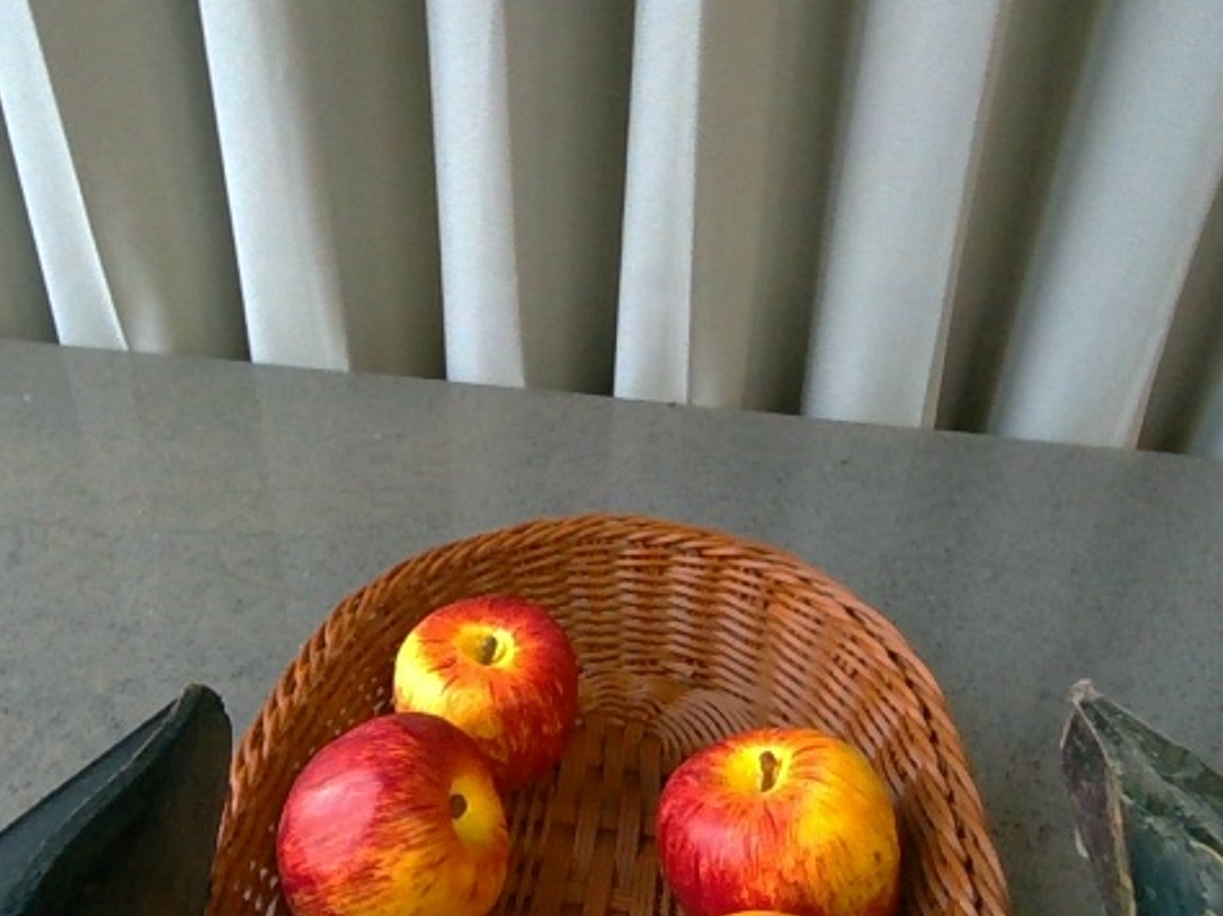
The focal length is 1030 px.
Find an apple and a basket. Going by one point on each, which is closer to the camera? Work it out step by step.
Apple: at (393, 839), depth ~ 29.2 cm
Basket: at (708, 636), depth ~ 44.4 cm
Compare the depths: 29.2 < 44.4
Closer to the camera: apple
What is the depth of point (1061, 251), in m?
0.62
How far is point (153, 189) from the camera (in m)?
0.71
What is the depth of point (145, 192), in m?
0.70
